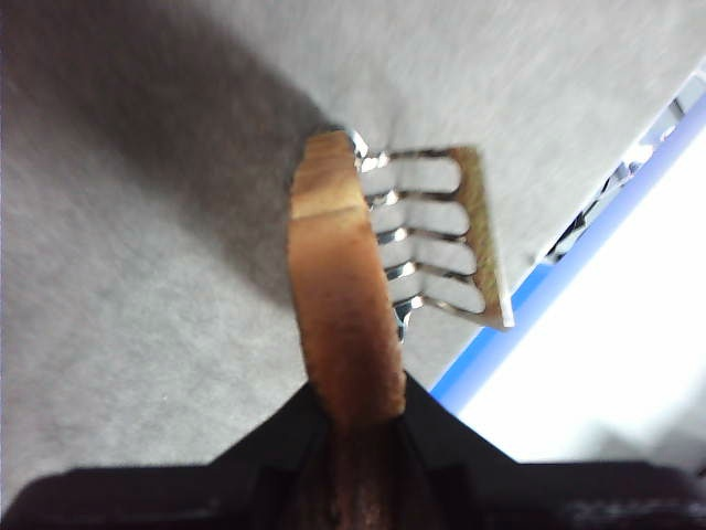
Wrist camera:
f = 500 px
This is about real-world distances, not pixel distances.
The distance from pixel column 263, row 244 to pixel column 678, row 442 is 325 mm.
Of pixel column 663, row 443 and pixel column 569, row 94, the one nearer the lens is pixel column 569, row 94.
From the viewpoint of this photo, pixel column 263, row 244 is 227 mm away.
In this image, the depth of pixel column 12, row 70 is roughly 183 mm.
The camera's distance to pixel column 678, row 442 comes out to 353 mm.
